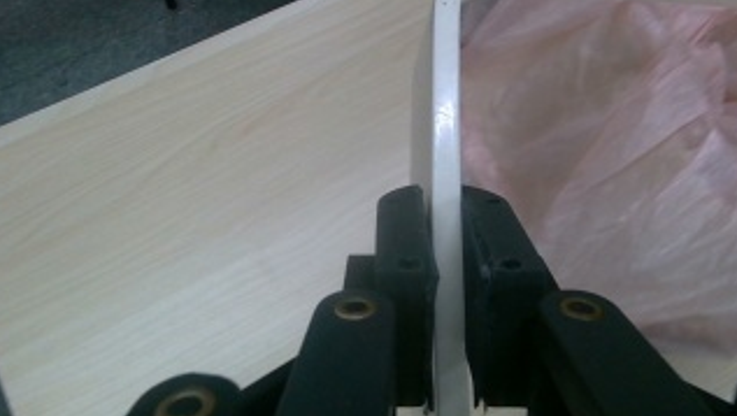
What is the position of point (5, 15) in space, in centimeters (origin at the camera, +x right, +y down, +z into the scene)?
(-90.1, -48.1, 127.9)

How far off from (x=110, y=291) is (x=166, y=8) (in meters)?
1.082

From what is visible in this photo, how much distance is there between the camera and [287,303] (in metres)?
0.441

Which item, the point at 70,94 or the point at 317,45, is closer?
the point at 317,45

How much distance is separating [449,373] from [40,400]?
44.0cm

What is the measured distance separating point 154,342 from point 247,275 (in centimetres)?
9.1

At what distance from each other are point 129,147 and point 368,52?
251 millimetres

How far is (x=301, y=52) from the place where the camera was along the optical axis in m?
0.518

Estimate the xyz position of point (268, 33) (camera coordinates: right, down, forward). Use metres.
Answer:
(-0.103, -0.181, 0.523)

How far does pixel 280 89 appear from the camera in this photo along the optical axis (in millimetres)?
504

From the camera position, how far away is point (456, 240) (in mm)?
95

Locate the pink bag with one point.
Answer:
[689, 175]

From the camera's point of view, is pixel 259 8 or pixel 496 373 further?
pixel 259 8

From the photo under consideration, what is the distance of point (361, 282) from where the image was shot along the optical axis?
0.282 feet

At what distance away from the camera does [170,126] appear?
48.7 cm

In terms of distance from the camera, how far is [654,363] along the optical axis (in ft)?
0.193

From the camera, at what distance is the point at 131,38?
126.8 centimetres

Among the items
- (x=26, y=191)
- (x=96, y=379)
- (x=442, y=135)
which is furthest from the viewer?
(x=26, y=191)
